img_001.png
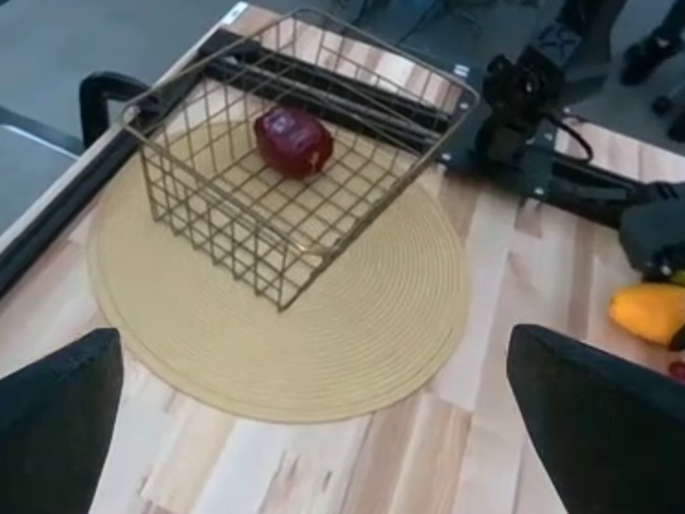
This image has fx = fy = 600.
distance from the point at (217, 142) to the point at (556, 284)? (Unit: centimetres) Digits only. 38.9
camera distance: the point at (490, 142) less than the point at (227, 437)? No.
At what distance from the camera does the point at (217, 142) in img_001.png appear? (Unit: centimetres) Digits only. 65.9
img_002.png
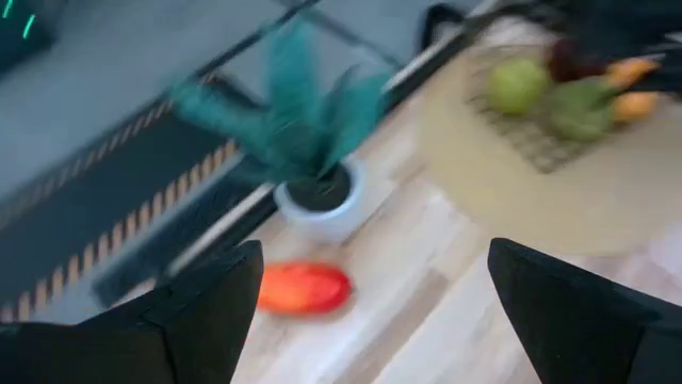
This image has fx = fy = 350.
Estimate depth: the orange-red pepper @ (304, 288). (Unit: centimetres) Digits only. 35.3
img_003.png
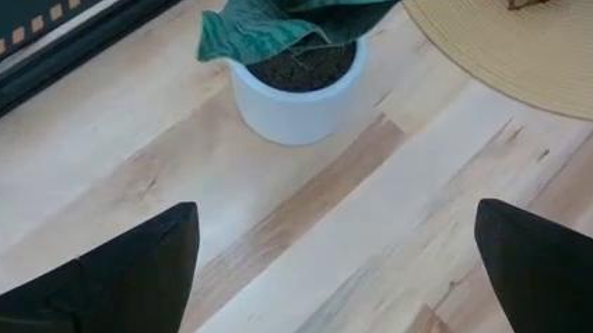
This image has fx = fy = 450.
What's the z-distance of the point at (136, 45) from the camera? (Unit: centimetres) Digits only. 38.1
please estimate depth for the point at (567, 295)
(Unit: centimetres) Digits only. 7.6
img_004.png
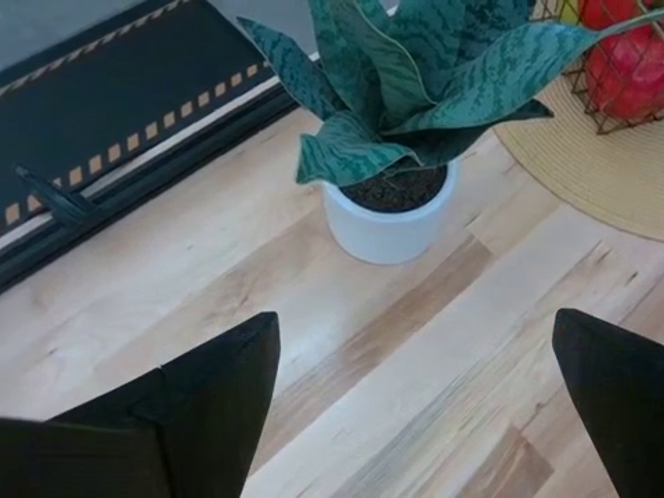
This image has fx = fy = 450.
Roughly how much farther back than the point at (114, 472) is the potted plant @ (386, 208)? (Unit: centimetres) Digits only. 24.4
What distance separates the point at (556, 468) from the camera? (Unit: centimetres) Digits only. 28.6
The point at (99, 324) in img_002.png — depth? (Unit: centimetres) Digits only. 5.7
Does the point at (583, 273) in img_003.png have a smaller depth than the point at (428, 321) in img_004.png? Yes.
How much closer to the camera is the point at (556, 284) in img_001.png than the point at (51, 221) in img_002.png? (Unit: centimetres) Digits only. 84.6
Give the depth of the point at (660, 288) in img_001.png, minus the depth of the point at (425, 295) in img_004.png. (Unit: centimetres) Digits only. 26.2
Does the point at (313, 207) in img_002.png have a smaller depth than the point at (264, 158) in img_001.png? Yes.
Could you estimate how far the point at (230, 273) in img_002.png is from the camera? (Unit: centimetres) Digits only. 8.4
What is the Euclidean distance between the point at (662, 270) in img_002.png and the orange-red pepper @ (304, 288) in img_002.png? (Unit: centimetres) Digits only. 40.8
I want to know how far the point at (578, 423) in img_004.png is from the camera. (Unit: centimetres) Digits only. 29.7
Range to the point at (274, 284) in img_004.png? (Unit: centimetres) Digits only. 35.4
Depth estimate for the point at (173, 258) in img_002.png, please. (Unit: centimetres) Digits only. 42.5
